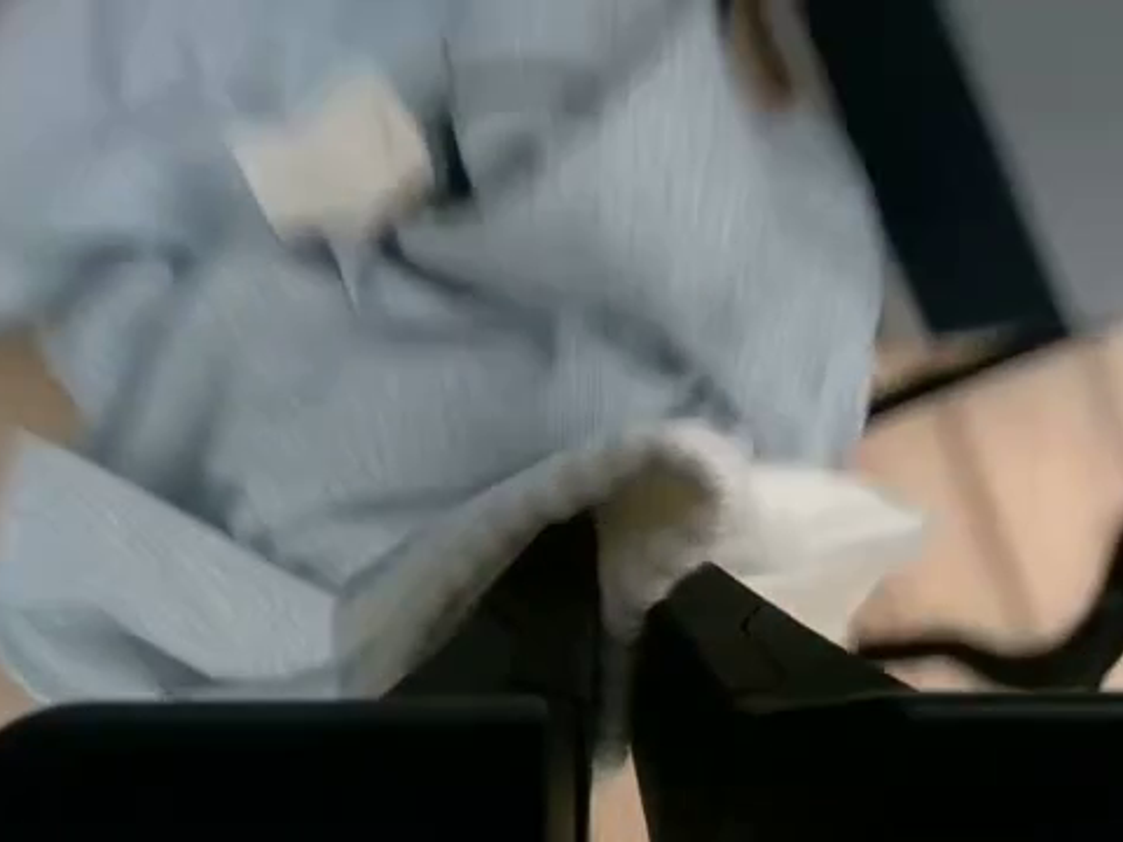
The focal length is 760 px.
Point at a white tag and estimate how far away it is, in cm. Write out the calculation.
Pixel: (338, 167)
Edges: (257, 202), (417, 130)
Apparent size = √((417 − 257)² + (202 − 130)²) = 175 px
True size ≈ 4.6 cm
Distance from the camera = focal length × true size / apparent size = 760 × 4.6 / 175 = 20.0 cm
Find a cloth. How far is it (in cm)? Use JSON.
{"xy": [368, 398], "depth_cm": 19.0}
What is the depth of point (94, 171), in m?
0.214
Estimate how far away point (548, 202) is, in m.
0.165
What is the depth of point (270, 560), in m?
0.199
